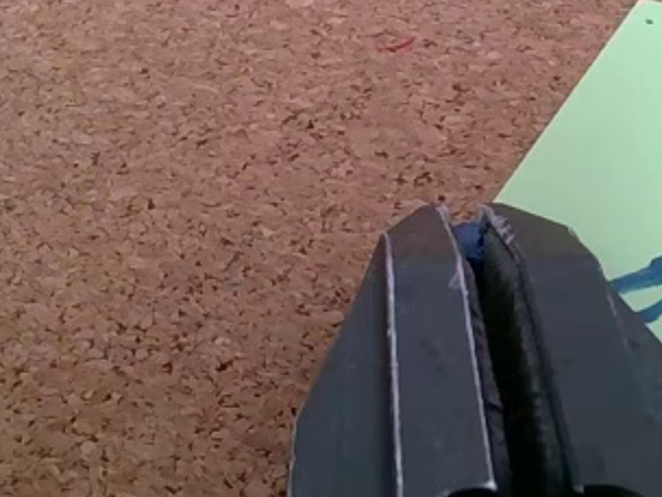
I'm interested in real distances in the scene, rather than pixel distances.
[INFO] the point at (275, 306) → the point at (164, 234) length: 2 centimetres.
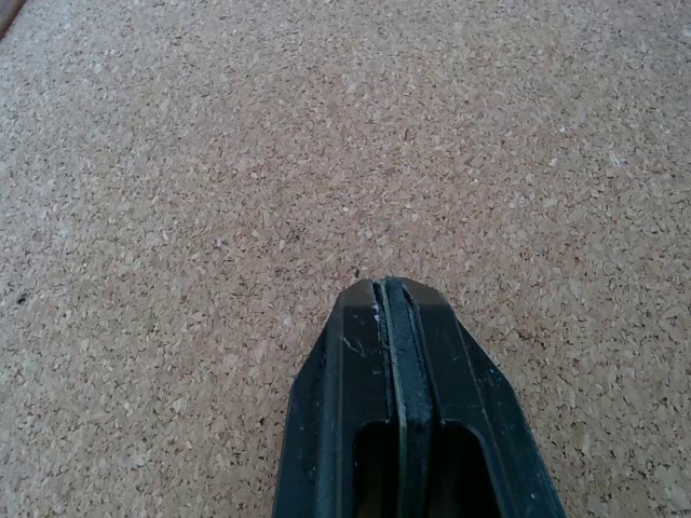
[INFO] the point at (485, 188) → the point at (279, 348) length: 7 centimetres.
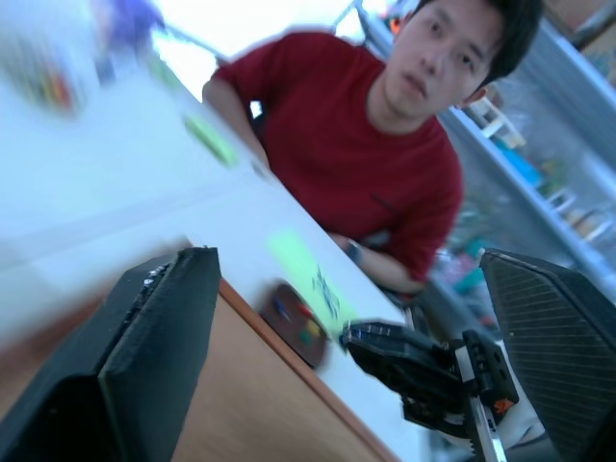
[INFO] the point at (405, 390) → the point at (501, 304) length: 14 centimetres.
